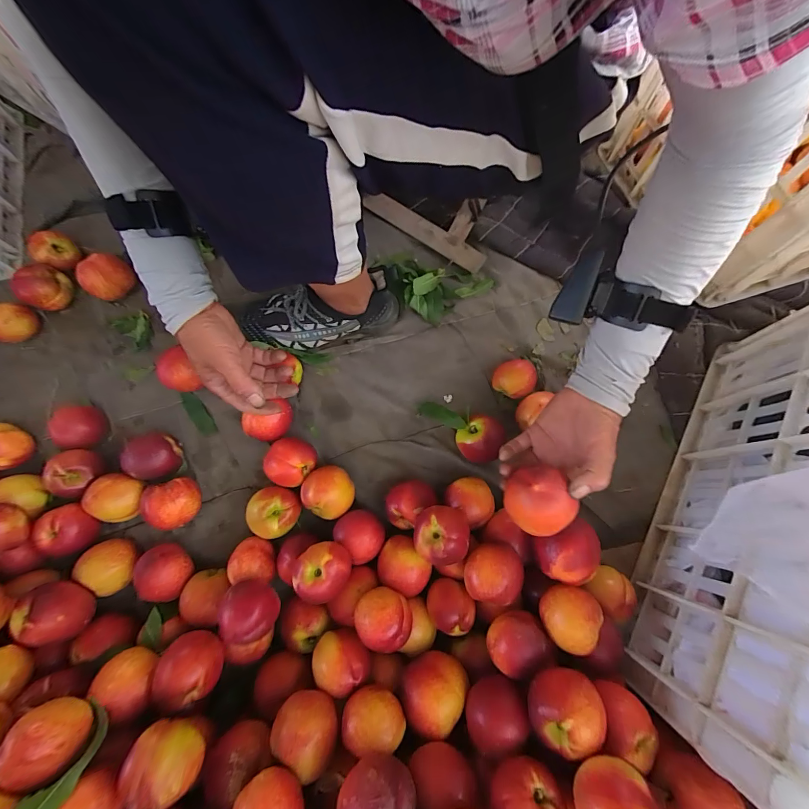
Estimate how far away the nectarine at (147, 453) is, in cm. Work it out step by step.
Opposite edges: (119, 456), (183, 456)
Actual size ≈ 8.4 cm
Apparent size = 183 − 119 = 64 px
Focal length ≈ 370 px
Distance = focal length × actual size ÷ apparent size = 370 × 8.4 ÷ 64 = 48.6 cm
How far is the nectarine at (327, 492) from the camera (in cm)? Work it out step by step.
Opposite edges: (299, 492), (355, 492)
Actual size ≈ 7.2 cm
Apparent size = 355 − 299 = 56 px
Distance = focal length × actual size ÷ apparent size = 370 × 7.2 ÷ 56 = 47.6 cm
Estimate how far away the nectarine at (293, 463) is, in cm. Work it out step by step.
Opposite edges: (263, 462), (317, 462)
Actual size ≈ 7.2 cm
Apparent size = 317 − 263 = 54 px
Distance = focal length × actual size ÷ apparent size = 370 × 7.2 ÷ 54 = 49.3 cm
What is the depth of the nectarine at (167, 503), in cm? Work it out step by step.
Opposite edges: (139, 503), (202, 503)
Actual size ≈ 8.0 cm
Apparent size = 202 − 139 = 63 px
Distance = focal length × actual size ÷ apparent size = 370 × 8.0 ÷ 63 = 47.0 cm
